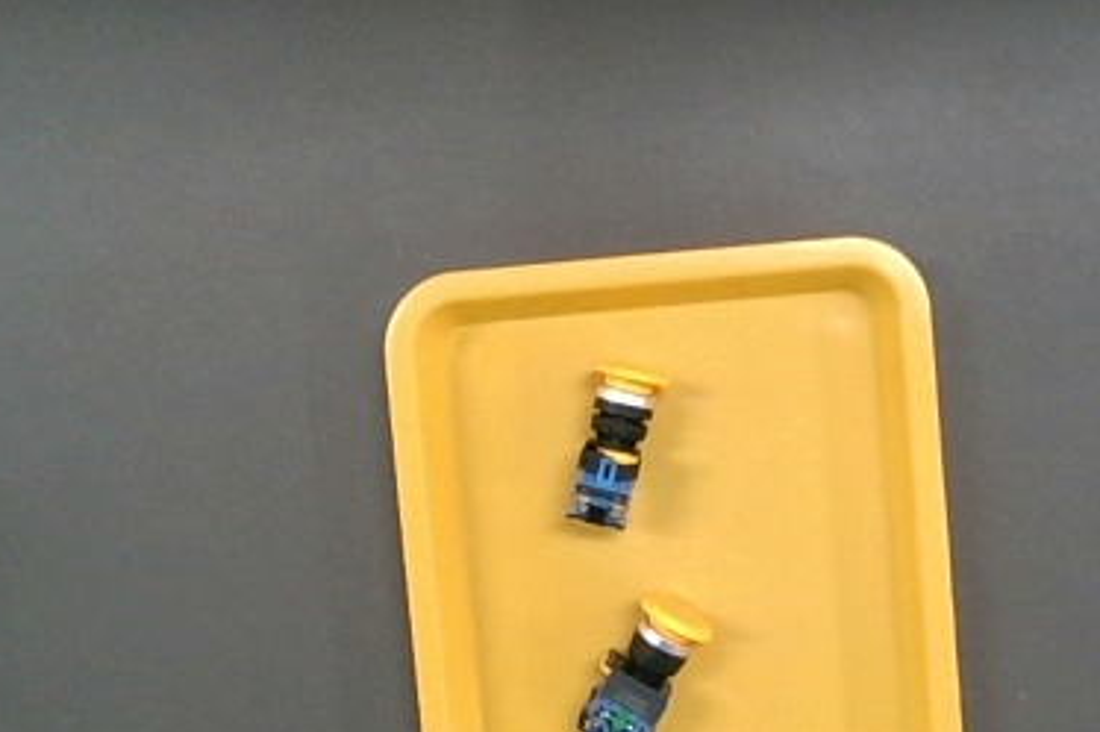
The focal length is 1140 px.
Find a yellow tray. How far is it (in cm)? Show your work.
Pixel: (792, 486)
Edges: (414, 615), (947, 568)
Size in the image = √((947 - 414)² + (615 - 568)²) = 535 px
Actual size ≈ 26.3 cm
Distance from the camera = focal length × actual size / size in the image = 1140 × 26.3 / 535 = 56.0 cm
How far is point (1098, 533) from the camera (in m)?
0.57
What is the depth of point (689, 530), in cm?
58.3
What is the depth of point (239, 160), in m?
0.59
